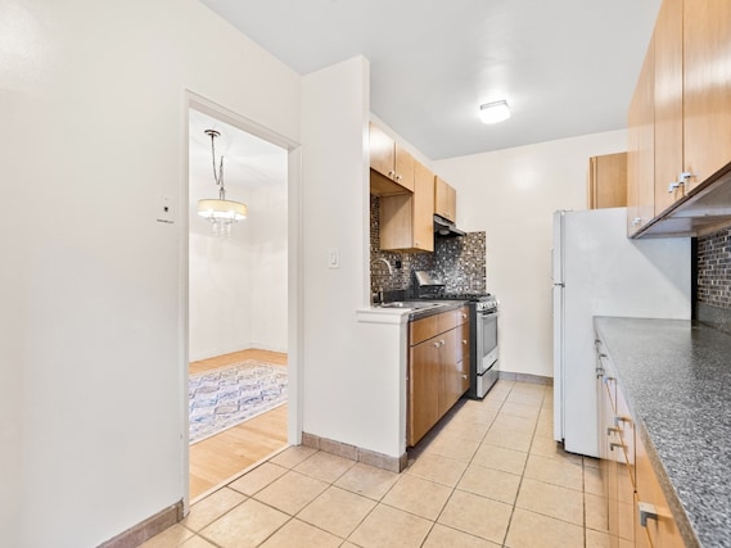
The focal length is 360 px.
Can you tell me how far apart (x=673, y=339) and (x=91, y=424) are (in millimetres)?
2348

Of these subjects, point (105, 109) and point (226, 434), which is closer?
point (105, 109)

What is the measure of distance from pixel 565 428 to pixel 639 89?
1922mm

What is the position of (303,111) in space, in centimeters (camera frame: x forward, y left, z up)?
(246, 42, 111)

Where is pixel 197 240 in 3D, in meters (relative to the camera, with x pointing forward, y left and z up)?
(4.86, 2.25, 0.45)

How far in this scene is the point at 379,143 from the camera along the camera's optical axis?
2.50 metres

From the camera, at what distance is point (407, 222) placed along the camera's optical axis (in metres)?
3.03

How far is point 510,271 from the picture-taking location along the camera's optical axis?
3811 mm

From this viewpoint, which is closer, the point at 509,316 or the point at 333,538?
the point at 333,538

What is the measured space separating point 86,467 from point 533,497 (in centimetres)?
199

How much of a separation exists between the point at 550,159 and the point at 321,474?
11.5 ft

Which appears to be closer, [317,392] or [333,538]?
[333,538]

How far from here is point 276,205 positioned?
5376 mm

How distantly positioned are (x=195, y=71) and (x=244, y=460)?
2.20 metres

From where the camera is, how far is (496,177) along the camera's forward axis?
3.91 meters

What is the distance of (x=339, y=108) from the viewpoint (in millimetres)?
2324

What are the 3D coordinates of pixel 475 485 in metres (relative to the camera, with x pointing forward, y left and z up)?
(1.91, -0.59, -1.13)

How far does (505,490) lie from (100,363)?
1.98 meters

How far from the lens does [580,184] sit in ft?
11.5

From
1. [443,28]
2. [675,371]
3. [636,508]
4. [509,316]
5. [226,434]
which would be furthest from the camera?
[509,316]

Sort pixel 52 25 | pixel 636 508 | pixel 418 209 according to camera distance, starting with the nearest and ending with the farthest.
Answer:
pixel 636 508 → pixel 52 25 → pixel 418 209

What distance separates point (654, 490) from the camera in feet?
1.97

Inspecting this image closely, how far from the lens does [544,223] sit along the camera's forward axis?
3651mm
